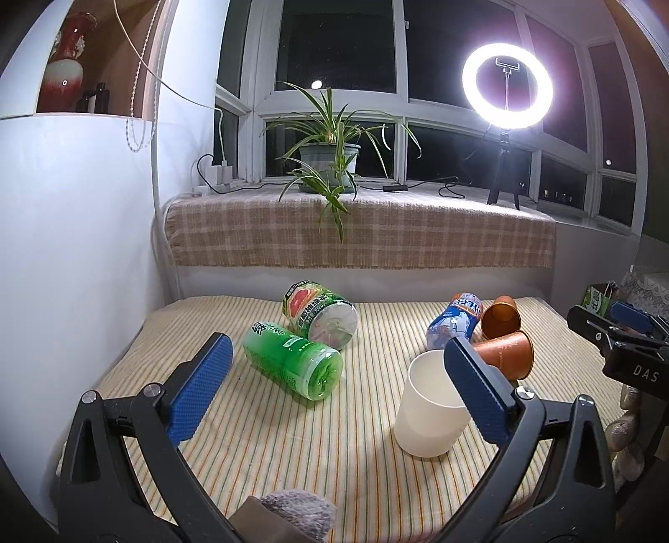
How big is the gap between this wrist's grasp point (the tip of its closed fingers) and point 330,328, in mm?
207

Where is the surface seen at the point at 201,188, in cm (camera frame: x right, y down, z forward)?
(-34.5, -20.0, 57.9)

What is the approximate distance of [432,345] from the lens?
32.6 centimetres

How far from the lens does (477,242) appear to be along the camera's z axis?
0.484 m

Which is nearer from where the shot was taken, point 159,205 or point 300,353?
point 300,353

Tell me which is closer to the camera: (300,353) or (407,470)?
(407,470)

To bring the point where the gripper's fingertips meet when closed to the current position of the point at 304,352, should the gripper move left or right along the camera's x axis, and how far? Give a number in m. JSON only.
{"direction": "left", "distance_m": 0.032}

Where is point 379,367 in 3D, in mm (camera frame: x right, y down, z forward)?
(60, 136, 323)

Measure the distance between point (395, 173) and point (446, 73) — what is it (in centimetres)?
63.2

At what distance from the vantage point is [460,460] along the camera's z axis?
0.179 meters

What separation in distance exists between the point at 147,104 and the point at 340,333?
0.571m

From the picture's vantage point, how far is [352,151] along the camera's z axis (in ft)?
1.813

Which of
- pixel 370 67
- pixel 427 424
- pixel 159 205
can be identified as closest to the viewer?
pixel 427 424

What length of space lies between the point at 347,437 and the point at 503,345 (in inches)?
8.52

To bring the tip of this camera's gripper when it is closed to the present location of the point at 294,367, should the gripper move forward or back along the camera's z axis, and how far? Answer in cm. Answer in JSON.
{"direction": "forward", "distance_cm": 12.0}

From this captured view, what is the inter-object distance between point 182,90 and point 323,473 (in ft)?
2.490

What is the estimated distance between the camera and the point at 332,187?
1.457ft

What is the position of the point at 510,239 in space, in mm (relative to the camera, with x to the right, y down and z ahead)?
(393, -61, 480)

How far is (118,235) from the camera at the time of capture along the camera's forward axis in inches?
12.99

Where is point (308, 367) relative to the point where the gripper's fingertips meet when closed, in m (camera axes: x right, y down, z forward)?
(-0.027, 0.067, 0.114)

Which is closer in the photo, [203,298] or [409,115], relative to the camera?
[203,298]

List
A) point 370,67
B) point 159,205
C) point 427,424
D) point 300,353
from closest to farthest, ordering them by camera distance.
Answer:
point 427,424 → point 300,353 → point 159,205 → point 370,67

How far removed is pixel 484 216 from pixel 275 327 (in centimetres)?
45.0

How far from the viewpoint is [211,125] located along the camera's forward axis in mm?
632

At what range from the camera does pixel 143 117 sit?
0.338m

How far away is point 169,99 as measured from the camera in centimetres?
39.5

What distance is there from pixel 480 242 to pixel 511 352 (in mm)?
294
